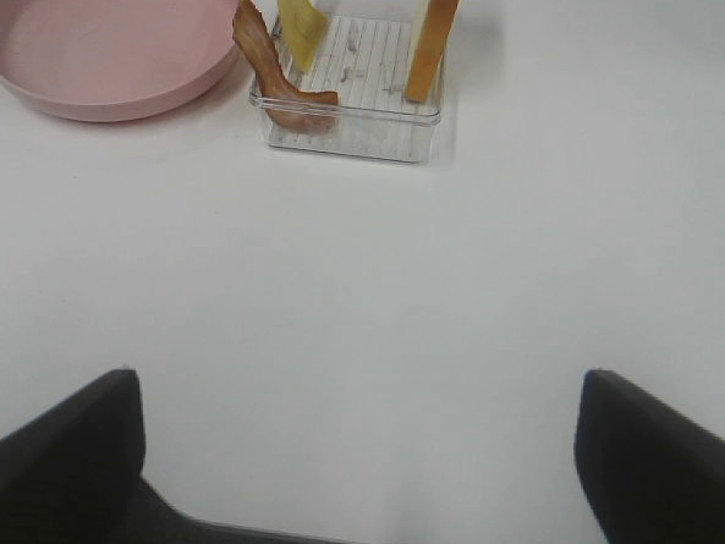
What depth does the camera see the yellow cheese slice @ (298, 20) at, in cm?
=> Around 48.1 cm.
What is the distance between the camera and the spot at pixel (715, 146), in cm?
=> Around 45.9 cm.
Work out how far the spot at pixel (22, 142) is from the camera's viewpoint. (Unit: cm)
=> Around 43.9 cm.
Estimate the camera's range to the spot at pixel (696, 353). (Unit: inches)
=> Around 14.3 in.
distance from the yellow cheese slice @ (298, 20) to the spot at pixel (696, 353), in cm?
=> Around 36.8 cm.
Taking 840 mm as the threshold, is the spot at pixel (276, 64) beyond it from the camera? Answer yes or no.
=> No.
